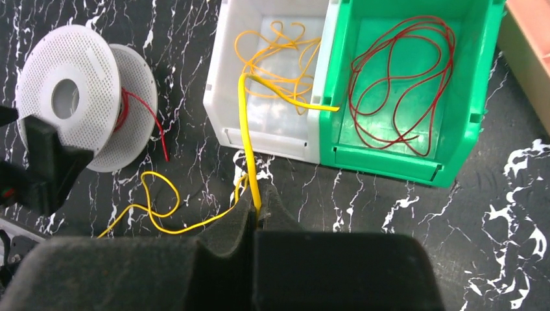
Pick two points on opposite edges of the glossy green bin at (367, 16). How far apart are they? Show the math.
Physical size ≈ 12.0 cm
Edges: (329, 67), (485, 96)
Size in pixels = √((485 - 329)² + (96 - 67)²) = 159 px
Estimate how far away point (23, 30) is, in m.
0.51
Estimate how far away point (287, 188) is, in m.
0.34
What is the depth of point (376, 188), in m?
0.30
